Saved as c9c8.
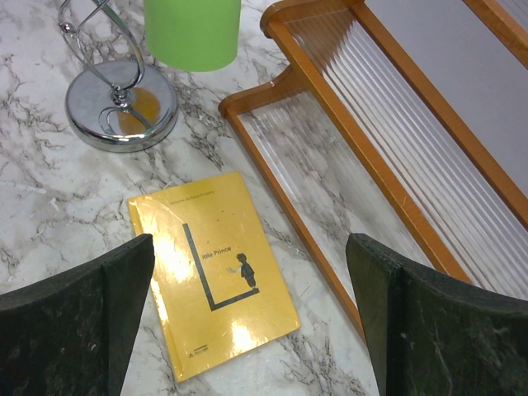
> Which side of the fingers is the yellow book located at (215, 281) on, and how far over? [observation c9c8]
5.0 centimeters left
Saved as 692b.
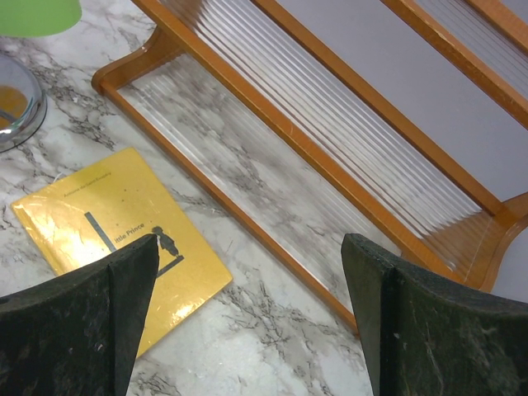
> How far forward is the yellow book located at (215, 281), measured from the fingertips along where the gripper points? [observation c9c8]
8.7 centimeters
